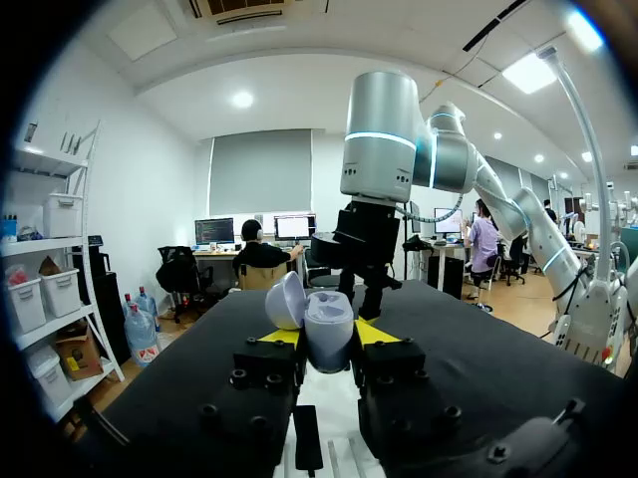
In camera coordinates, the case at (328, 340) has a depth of 95 mm.
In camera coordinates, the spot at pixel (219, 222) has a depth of 2524 mm.
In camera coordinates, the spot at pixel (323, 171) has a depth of 2907 mm.
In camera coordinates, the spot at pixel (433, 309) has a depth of 447 mm.
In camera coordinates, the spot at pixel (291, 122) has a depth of 2593 mm.
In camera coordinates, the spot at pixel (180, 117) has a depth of 1794 mm.
